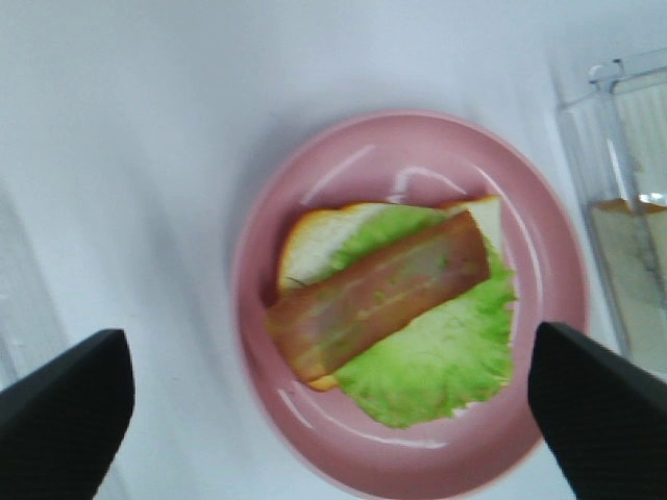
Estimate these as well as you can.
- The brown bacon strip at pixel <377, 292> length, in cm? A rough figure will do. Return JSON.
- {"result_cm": 12}
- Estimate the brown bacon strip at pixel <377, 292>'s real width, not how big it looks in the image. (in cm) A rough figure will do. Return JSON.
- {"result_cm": 4}
